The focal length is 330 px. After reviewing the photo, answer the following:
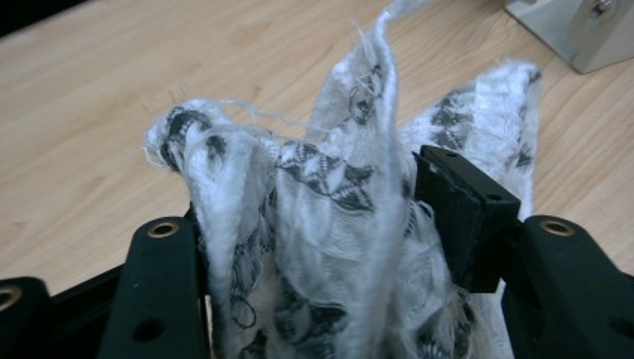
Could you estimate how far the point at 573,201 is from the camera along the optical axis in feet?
0.502

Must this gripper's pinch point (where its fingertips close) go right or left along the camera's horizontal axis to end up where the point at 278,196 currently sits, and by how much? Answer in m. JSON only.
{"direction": "left", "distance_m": 0.019}

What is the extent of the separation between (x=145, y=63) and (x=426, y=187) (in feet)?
0.847

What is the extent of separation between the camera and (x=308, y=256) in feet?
0.239

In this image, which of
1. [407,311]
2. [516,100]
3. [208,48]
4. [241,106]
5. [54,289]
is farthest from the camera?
[208,48]

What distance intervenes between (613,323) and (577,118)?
0.170 m

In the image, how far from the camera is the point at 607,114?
17.6cm

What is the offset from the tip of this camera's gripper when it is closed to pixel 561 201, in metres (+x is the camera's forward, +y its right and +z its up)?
(0.042, 0.107, -0.008)

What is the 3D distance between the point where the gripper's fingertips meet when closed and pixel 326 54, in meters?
0.155

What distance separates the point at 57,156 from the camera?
0.708 ft

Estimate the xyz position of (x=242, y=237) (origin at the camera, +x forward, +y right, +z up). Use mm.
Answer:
(74, -17, -13)

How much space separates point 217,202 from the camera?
7.3cm

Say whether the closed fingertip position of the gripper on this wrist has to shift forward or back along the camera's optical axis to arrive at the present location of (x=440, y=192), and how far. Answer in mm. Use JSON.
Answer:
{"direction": "back", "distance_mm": 26}

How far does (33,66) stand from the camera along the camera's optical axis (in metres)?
0.281

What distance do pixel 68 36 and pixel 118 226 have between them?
0.236m

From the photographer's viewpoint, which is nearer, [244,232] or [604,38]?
[244,232]

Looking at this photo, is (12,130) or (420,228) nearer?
(420,228)

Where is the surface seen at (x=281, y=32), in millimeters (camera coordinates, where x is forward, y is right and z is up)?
(259, -28, 118)

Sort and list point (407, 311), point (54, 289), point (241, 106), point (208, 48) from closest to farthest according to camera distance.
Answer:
point (407, 311), point (54, 289), point (241, 106), point (208, 48)

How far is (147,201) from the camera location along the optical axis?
18.6cm

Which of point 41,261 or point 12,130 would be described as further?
point 12,130

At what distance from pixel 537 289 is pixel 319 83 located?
0.186 metres

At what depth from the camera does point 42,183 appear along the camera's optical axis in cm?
20.4

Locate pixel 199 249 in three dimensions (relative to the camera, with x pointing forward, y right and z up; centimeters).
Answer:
(7.4, -2.7, -1.6)

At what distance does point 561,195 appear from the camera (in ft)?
0.510

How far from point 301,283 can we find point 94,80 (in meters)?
0.274

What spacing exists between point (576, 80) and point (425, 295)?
19.5cm
